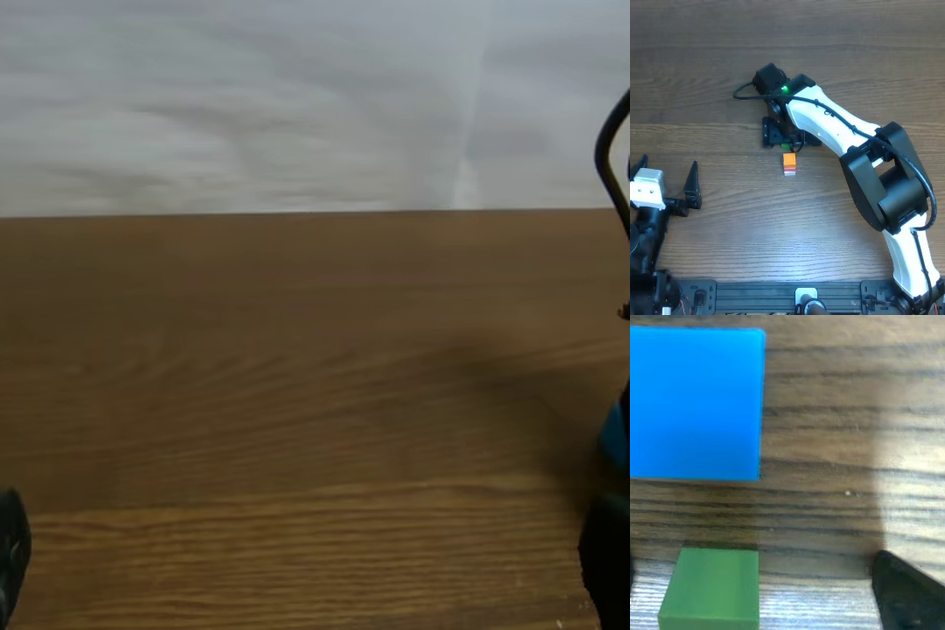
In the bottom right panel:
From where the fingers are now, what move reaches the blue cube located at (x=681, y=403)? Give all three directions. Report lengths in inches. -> Left 0.5 in, up 2.4 in and back 1.0 in.
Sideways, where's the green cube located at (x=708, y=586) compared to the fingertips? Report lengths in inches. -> Left 0.5 in.
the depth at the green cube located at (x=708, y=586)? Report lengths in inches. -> 3.2 in.
